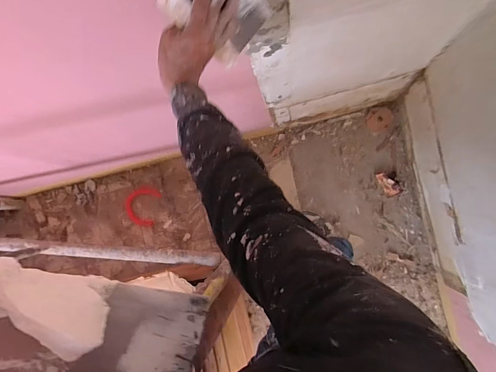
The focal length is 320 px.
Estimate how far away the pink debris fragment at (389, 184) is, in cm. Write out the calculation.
Opposite edges: (381, 172), (395, 196)
True size ≈ 11.1 cm
Size in the image = √((395 − 381)² + (196 − 172)²) = 28 px
Depth = focal length × true size / size in the image = 320 × 11.1 / 28 = 126.9 cm
